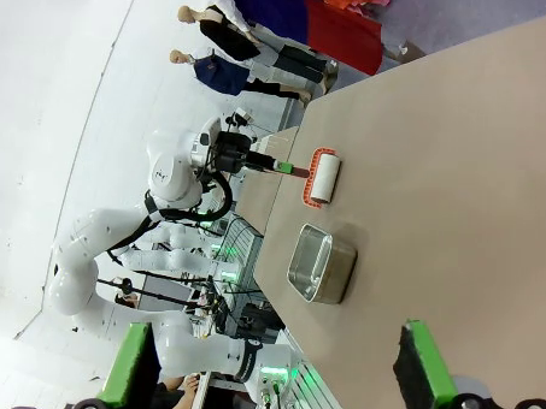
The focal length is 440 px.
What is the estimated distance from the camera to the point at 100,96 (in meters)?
4.461

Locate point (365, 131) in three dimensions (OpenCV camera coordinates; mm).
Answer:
(190, -151, 874)

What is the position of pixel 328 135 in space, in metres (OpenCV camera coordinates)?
(0.141, -0.178, 1.098)

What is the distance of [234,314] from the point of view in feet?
7.649

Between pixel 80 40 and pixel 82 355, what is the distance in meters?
3.473

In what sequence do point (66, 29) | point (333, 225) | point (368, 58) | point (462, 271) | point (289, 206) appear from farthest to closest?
point (66, 29) > point (368, 58) > point (289, 206) > point (333, 225) > point (462, 271)

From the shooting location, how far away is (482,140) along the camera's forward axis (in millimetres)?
507

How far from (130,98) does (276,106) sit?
174.5 centimetres

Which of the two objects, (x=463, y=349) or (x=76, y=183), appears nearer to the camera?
(x=463, y=349)

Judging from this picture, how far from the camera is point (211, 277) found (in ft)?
7.602

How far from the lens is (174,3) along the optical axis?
14.769 ft

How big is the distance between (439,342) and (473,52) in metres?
0.417

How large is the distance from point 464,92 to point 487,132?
0.103 meters

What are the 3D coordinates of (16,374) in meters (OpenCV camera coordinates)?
(-2.470, 1.605, 3.437)

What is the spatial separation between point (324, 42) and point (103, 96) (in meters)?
2.909

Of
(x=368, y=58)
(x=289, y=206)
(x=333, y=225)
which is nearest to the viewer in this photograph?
(x=333, y=225)

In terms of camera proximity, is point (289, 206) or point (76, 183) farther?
point (76, 183)

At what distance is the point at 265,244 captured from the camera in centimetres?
134.6

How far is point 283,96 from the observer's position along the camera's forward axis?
5.169 m

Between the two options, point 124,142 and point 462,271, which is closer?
point 462,271

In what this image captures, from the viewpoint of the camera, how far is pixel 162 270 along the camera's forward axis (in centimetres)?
233.2

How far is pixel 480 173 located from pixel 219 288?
202.1cm

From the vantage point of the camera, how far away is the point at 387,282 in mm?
628
